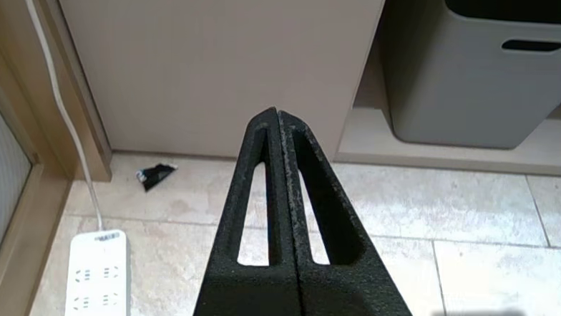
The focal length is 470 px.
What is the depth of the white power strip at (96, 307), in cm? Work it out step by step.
Actual span ≈ 9.1 cm
Edges: (65, 307), (128, 307)
Span in pixels = 128 - 65 = 63 px
Depth = focal length × actual span / span in pixels = 470 × 9.1 / 63 = 67.9 cm
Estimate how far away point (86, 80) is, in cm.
69.5
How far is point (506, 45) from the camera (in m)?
0.627
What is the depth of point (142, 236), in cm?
77.2
